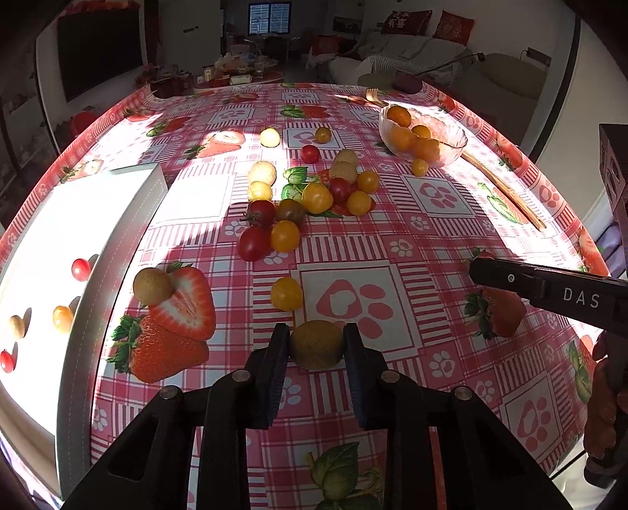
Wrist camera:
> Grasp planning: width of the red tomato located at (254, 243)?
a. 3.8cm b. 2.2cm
b
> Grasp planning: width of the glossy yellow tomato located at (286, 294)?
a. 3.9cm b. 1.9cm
b
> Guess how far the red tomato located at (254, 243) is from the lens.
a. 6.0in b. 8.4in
a
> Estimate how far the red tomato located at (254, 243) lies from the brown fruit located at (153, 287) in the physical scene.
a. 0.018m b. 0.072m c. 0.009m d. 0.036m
b
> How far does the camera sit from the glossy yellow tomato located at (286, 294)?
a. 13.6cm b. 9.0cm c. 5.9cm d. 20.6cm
a
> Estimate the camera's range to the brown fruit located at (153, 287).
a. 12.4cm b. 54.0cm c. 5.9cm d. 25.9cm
a
